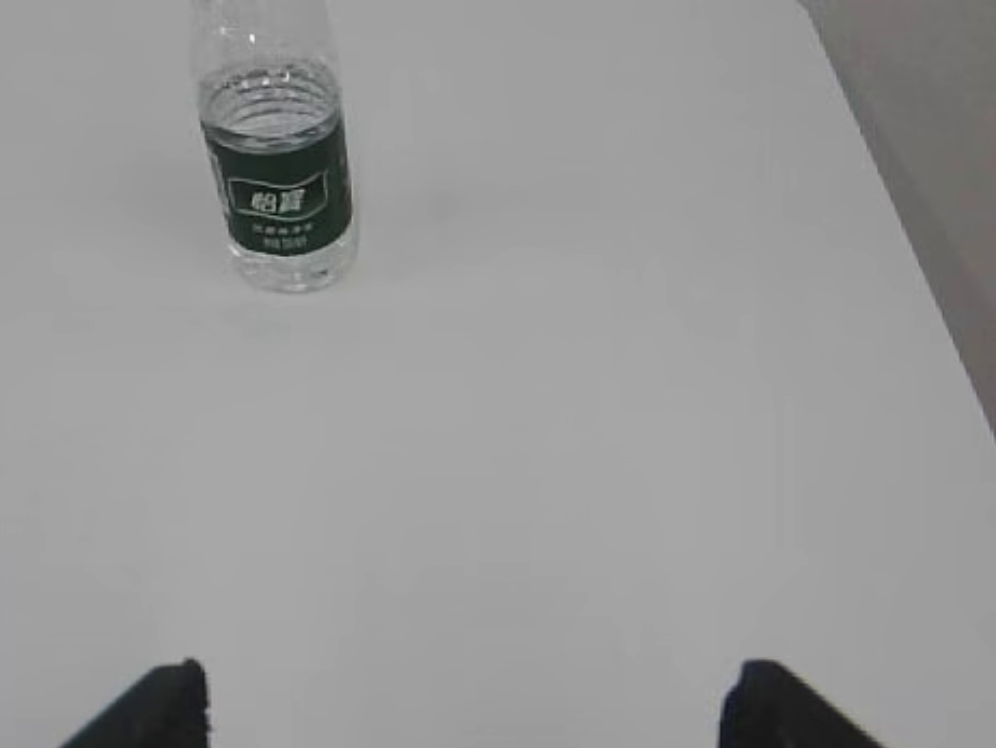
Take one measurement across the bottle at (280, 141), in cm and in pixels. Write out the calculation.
Physical size: about 5.8 cm
Opposite edges: (206, 151), (346, 134)
Size in pixels = sqrt((346 - 206)^2 + (151 - 134)^2) = 141 px
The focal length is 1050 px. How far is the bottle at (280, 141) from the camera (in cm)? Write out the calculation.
Depth = focal length * physical size / size in pixels = 1050 * 5.8 / 141 = 43.2 cm
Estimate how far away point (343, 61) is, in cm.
61.6
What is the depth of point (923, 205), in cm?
86.4
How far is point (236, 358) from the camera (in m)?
0.468
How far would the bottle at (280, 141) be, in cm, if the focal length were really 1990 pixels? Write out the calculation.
Depth = focal length * physical size / size in pixels = 1990 * 5.8 / 141 = 81.9 cm
